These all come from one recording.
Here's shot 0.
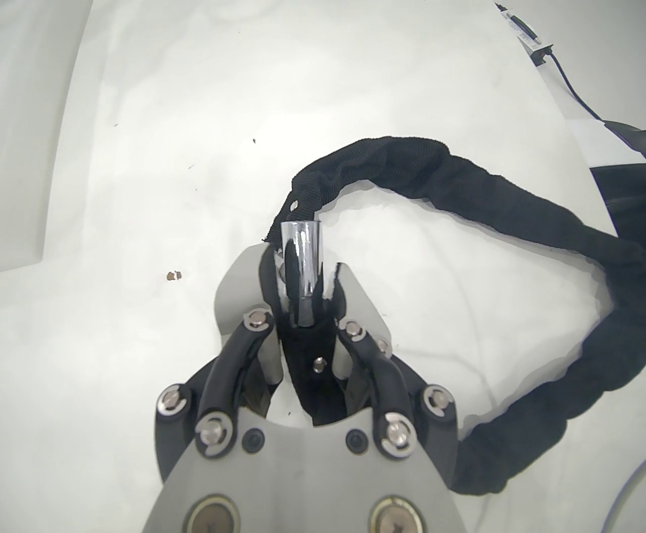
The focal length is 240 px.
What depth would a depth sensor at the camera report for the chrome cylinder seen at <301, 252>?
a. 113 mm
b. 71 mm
a
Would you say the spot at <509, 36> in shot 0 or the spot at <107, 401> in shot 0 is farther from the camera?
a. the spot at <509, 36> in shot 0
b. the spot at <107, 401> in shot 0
a
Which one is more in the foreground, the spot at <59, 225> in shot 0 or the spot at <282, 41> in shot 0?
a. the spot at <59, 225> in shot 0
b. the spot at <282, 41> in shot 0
a
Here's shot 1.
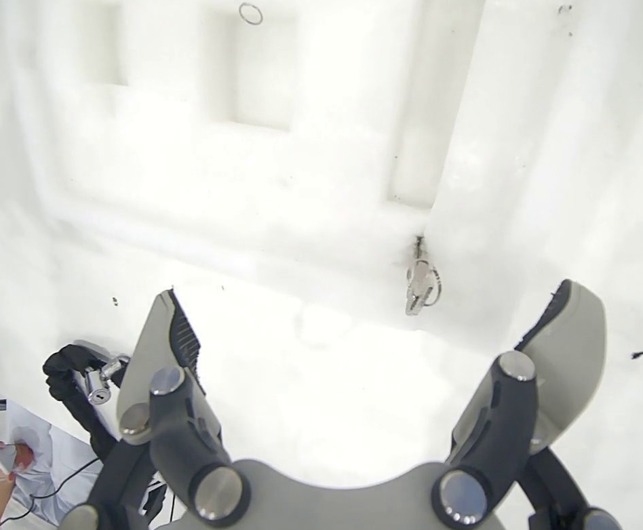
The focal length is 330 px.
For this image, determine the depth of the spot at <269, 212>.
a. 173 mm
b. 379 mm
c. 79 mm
a
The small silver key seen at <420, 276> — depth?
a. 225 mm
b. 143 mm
b
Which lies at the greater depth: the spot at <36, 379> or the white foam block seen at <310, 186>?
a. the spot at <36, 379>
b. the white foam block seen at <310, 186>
a
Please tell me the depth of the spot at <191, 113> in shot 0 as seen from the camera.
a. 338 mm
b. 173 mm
b
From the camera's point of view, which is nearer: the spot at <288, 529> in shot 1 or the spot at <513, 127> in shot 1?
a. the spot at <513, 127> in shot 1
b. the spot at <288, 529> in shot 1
b
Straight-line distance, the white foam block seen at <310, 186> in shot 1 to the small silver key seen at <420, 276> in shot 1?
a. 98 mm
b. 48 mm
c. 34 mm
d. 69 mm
d
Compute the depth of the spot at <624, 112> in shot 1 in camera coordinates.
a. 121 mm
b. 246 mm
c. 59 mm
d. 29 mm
a
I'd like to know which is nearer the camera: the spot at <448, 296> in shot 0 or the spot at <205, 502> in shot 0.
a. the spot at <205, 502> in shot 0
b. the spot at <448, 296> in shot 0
a
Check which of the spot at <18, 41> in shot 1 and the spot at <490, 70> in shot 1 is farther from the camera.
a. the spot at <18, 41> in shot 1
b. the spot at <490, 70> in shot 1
a
